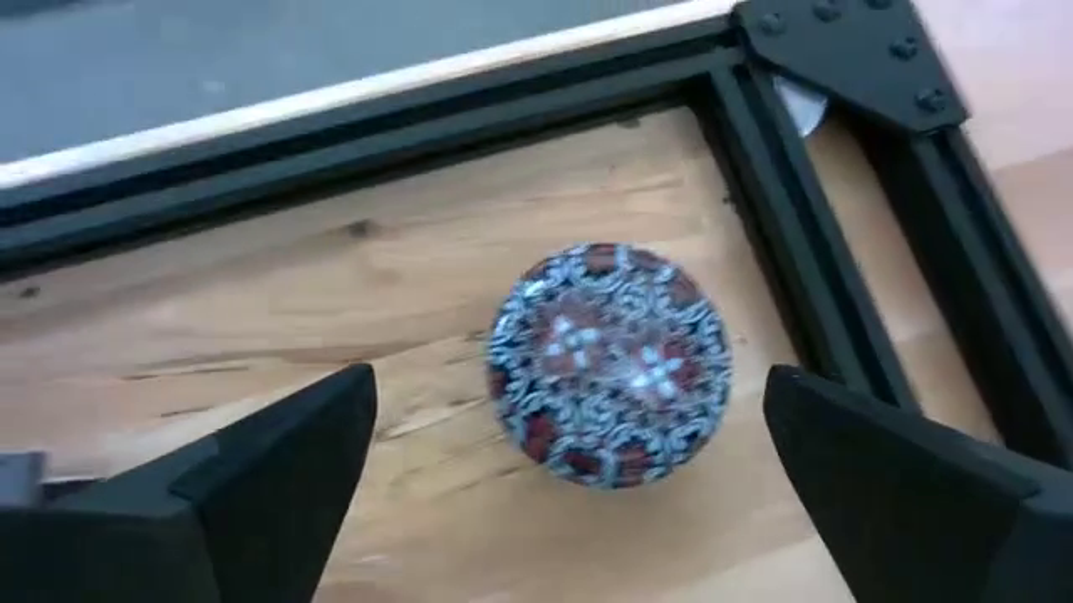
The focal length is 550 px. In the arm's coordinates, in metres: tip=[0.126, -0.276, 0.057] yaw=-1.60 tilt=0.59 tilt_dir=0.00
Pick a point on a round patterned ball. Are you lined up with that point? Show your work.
Round patterned ball: pixel (607, 364)
Where the gripper would land: (580, 400)
Offset right in the picture ≈ 0.007 m
Offset up in the picture ≈ 0.009 m
Picture right, in the arm's axes = (cos(yaw), sin(yaw)) = (cos(-1.60), sin(-1.60)) = (-0.029, -1.000)
Picture up, in the arm's axes = (-sin(yaw), cos(yaw)) = (1.000, -0.029)
Move = offset right × picture right + offset up × picture up = 0.007 × (-0.029, -1.000) + 0.009 × (1.000, -0.029) = (0.009, -0.007) m
Goal = tip + move = (0.126, -0.276) + (0.009, -0.007) = (0.135, -0.283) m
Distance to move = √(0.009² + (-0.007)²) = 0.011 m
Lined up (within 0.02 m)? 0.011 < 0.02, so yes
